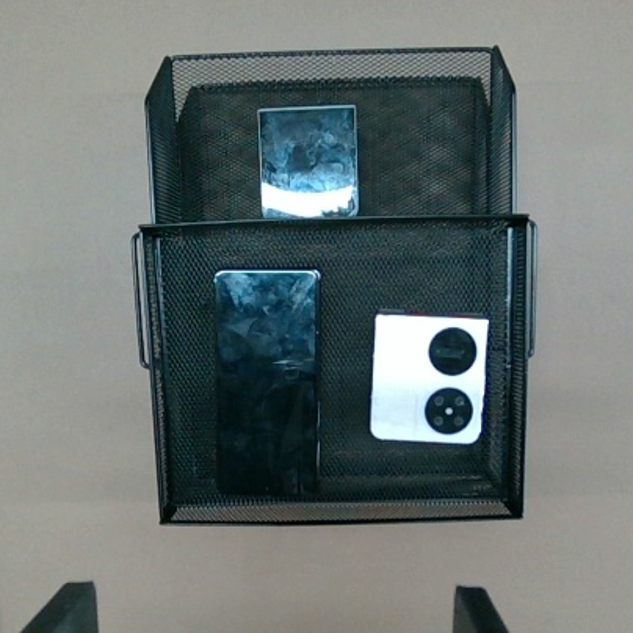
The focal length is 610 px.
After going 19 inches forward, am I still short of the slab?
no
Would the gripper have to move left or right to meet the tray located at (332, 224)? Answer in a sentence.
From the hand's current position, the tray is to the right.
up or down in the picture so the gripper points at the lilac phone located at (430, 378)
Answer in a sentence.
In this camera frame, the fingers aim at the lilac phone located at (430, 378) once they move up.
Where is the black flip phone located at (309, 162) relative to my fingertips, in my own frame? Answer in a sentence.
Using the gripper's own axes, the move from the fingertips to the black flip phone located at (309, 162) is 0.2 inches right, 7.3 inches up and 12.1 inches forward.
If I want the fingers aimed exactly at the slab, how do I shift them without going forward? Answer in a sentence.
The planar move that aligns the end effector with the slab is 0.9 inches left and 1.0 inches up.
Left or right of the claw is the lilac phone located at (430, 378)? Answer in a sentence.
For alignment with the lilac phone located at (430, 378), the direction of travel is right.
Compute the up-down displacement of the tray from the gripper's pointing axis in the gripper's frame. Answer in a sentence.
The end-effector-frame vertical offset from the gripper line to the tray comes out to 5.2 inches up.
